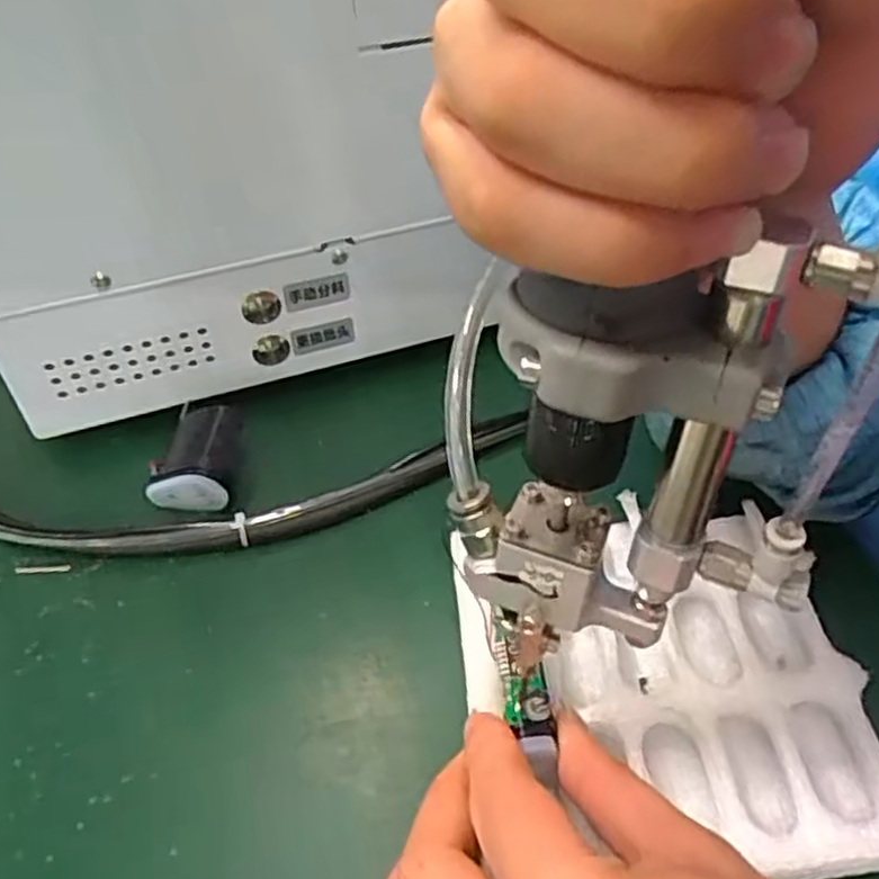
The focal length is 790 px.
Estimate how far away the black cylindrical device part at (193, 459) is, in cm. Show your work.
Opposite edges: (193, 408), (193, 512)
True span ≈ 4.7 cm
Span in pixels = 512 − 408 = 104 px
Depth = focal length × true span ÷ span in pixels = 790 × 4.7 ÷ 104 = 35.7 cm
